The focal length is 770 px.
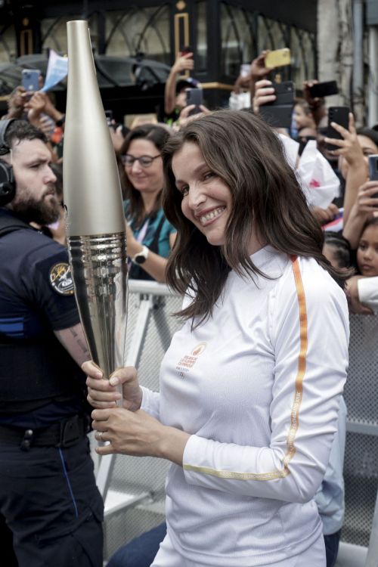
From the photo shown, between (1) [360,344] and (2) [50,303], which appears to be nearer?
(2) [50,303]

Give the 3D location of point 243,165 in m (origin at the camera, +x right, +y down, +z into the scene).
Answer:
(0.11, -0.25, 1.62)

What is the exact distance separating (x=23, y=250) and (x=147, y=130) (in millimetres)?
2069

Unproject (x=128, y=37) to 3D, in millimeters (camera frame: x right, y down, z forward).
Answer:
(-965, -3904, 12250)

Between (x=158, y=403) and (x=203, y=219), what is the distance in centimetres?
49

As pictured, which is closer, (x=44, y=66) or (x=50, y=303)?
(x=50, y=303)

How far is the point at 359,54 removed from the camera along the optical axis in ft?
32.4

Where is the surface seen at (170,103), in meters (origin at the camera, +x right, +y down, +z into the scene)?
(-0.15, -1.50, 6.43)

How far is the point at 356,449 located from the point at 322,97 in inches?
114

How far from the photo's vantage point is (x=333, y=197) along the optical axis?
362 centimetres

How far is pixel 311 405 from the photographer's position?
58.5 inches

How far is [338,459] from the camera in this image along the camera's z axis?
241 centimetres

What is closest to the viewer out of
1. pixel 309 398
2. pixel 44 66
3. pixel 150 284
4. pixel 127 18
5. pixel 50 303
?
pixel 309 398

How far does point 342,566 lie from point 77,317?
128 cm

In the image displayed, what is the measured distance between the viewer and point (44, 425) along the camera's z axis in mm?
2367

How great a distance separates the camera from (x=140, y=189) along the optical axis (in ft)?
13.8

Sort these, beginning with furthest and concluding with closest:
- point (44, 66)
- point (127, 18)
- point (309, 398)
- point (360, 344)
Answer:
point (127, 18) > point (44, 66) > point (360, 344) > point (309, 398)

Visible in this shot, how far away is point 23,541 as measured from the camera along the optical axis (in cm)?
236

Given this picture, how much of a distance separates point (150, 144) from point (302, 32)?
1073 cm

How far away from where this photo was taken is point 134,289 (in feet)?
11.0

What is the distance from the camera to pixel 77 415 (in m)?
2.44

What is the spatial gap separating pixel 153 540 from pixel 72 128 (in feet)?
4.71

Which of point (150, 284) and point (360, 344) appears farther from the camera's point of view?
point (150, 284)
